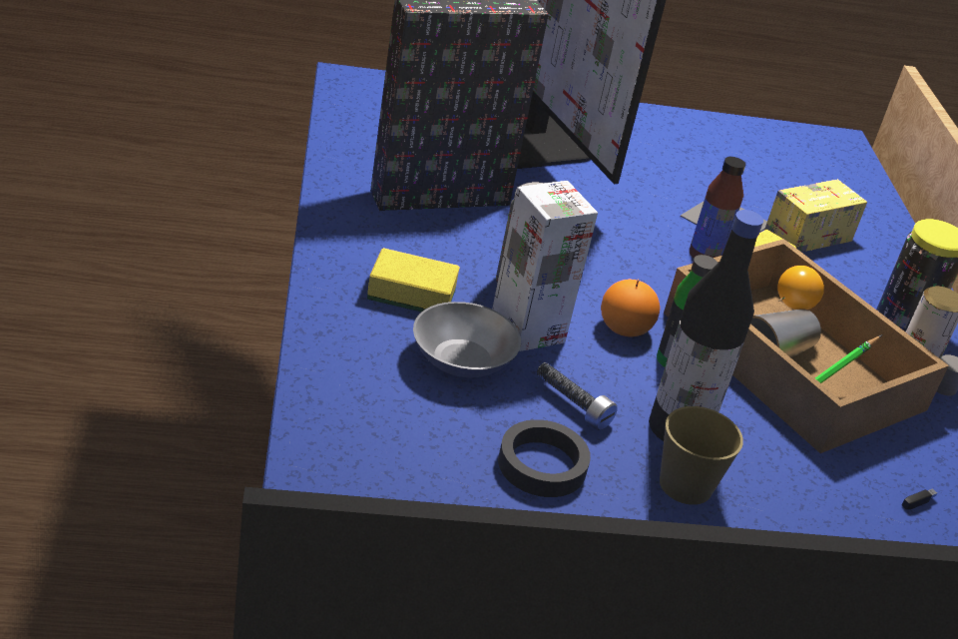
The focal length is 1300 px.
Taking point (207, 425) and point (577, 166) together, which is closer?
point (577, 166)

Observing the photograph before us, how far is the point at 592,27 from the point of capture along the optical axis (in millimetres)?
1850

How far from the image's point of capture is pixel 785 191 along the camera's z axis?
1.926 meters

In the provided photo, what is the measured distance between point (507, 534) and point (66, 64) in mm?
3134

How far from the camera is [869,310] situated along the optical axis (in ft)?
5.565

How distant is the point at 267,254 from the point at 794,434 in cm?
192.7

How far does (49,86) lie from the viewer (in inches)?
147.49

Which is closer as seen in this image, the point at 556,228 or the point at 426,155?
the point at 556,228

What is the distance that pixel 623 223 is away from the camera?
1919 millimetres

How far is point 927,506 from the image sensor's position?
4.974 feet

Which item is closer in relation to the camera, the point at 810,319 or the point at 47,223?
the point at 810,319

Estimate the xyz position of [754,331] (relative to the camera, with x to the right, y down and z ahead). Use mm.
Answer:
(344, 16, 1614)

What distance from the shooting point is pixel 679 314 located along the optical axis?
1.603 meters

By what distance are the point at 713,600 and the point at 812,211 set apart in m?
0.833

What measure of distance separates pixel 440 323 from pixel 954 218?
893 mm

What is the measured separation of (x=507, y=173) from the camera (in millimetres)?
1869

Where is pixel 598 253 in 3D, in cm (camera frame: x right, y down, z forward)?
(17.0, -9.4, 184.2)

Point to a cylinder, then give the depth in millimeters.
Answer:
[949, 376], 1683 millimeters
